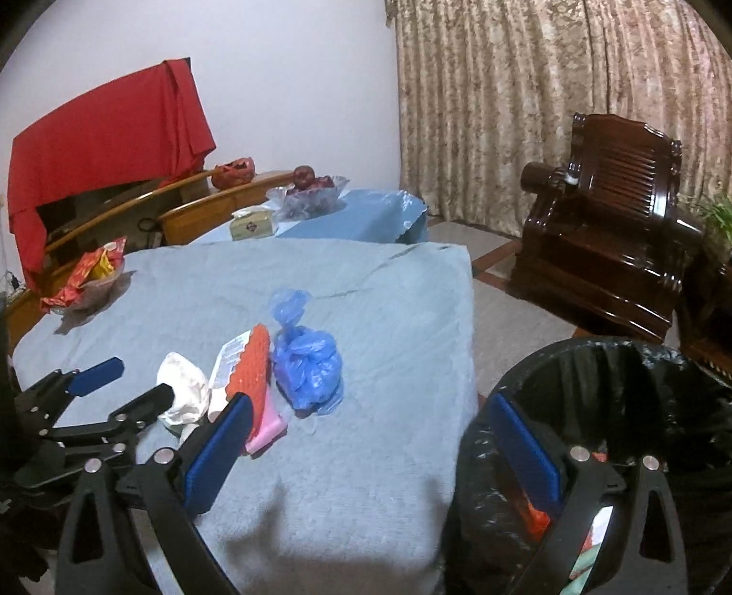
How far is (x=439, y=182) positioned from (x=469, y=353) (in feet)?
7.557

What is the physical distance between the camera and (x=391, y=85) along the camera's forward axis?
2.097 m

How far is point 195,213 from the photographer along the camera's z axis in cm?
120.9

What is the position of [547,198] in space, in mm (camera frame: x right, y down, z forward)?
(790, -440, 1054)

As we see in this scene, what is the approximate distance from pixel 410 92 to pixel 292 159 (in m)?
1.237

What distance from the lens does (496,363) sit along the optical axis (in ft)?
3.029

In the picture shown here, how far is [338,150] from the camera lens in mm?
2059

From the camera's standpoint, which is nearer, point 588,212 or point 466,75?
point 588,212

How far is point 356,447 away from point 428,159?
2487mm

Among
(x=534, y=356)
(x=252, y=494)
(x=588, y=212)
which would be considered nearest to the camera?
(x=252, y=494)

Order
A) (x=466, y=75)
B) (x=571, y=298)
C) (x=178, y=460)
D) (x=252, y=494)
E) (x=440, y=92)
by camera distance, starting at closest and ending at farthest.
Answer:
(x=178, y=460)
(x=252, y=494)
(x=571, y=298)
(x=466, y=75)
(x=440, y=92)

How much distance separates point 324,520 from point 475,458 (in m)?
0.114

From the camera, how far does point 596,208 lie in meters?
1.174

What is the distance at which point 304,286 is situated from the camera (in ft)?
1.503

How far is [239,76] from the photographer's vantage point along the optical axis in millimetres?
1342

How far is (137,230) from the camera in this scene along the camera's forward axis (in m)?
1.274

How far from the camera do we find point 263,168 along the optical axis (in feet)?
5.725

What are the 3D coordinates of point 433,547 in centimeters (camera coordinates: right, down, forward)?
(4.2, 15.5, 13.0)

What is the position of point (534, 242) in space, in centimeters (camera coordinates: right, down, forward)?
(72.0, -24.3, 109.4)

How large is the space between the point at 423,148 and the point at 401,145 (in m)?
0.266

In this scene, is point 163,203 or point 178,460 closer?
point 178,460

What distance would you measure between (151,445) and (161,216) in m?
1.298

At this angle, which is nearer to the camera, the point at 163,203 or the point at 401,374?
the point at 401,374
